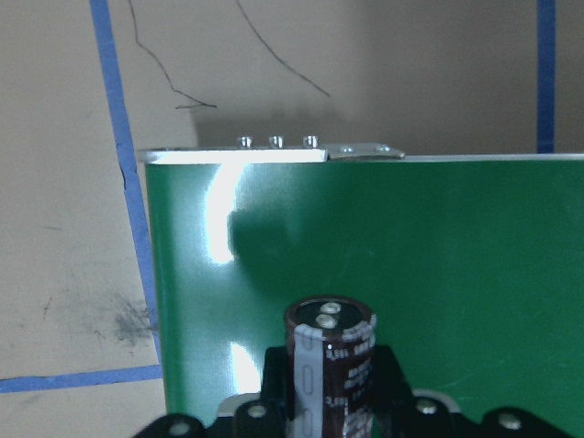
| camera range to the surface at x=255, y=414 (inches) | 4.4 |
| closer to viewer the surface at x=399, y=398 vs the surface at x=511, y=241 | surface at x=399, y=398 |
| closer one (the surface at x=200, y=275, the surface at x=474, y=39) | surface at x=200, y=275 |
